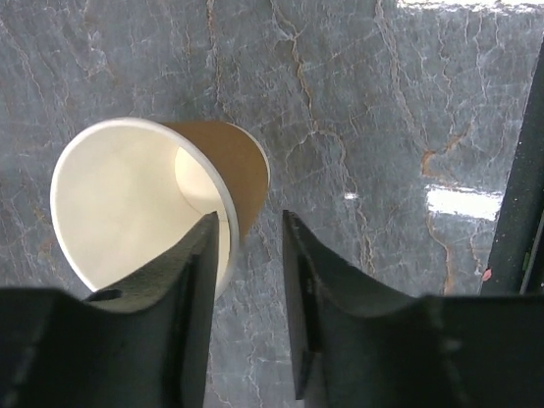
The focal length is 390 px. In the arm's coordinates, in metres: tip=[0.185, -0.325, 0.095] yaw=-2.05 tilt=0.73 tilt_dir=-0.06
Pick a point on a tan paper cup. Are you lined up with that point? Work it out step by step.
Tan paper cup: at (131, 197)
Spot straight below the gripper: (249, 222)
Error right in the picture ≈ -0.073 m
Error up in the picture ≈ -0.004 m
Picture right, in the arm's axes = (cos(yaw), sin(yaw)) = (cos(-2.05), sin(-2.05)) = (-0.461, -0.887)
Picture up, in the arm's axes = (-sin(yaw), cos(yaw)) = (0.887, -0.461)
Move = error right × picture right + error up × picture up = -0.073 × (-0.461, -0.887) + (-0.004) × (0.887, -0.461) = (0.030, 0.067) m
New position = tip + move = (0.185, -0.325) + (0.030, 0.067) = (0.215, -0.258) m
Distance to move = √(0.030² + 0.067²) = 0.073 m
Lined up (within 0.02 m)? 0.073 ≥ 0.02, so no
